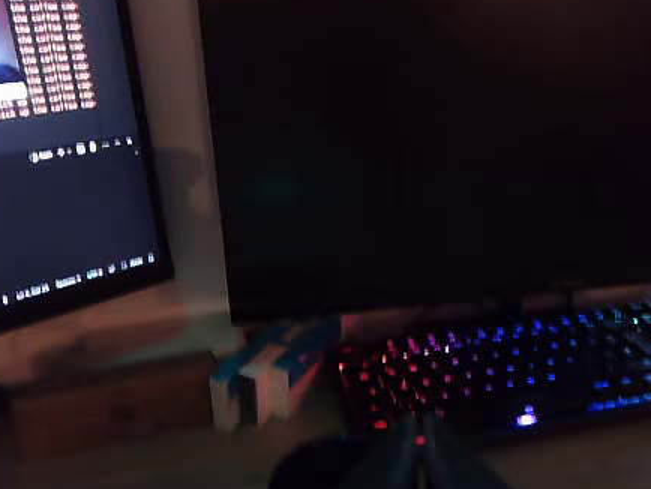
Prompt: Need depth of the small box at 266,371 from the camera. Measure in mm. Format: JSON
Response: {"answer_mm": 542}

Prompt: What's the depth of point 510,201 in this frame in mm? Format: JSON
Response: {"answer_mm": 493}

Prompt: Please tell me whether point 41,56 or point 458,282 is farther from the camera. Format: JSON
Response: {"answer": "point 458,282"}

